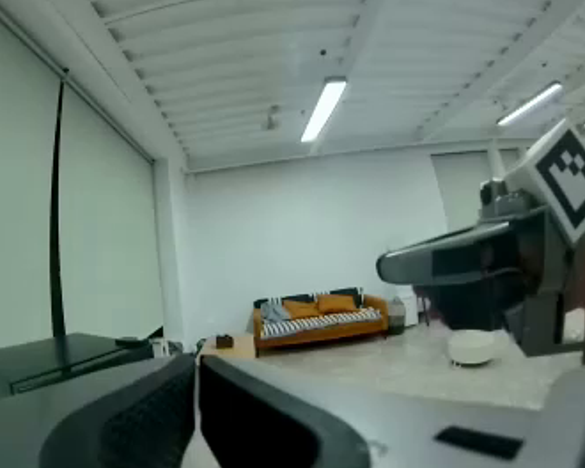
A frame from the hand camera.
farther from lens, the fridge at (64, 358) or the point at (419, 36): point at (419, 36)
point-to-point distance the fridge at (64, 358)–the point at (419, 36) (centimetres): 328
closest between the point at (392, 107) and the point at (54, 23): point at (54, 23)
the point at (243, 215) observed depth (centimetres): 415
